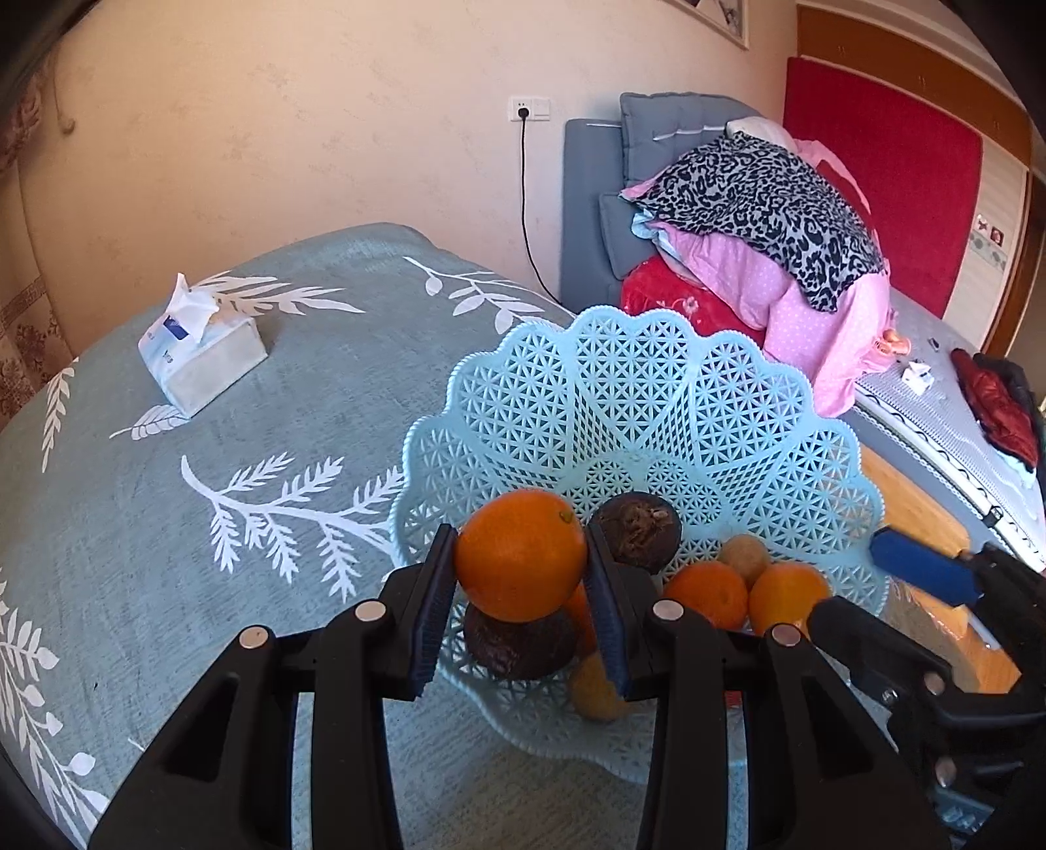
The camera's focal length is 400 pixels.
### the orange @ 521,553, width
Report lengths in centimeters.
Around 3.7cm across.

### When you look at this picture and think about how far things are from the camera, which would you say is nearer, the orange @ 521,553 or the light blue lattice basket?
That's the orange.

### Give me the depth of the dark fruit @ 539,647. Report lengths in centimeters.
It's roughly 11.3cm from the lens.

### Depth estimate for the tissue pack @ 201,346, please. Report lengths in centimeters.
The camera is 22.7cm from the tissue pack @ 201,346.

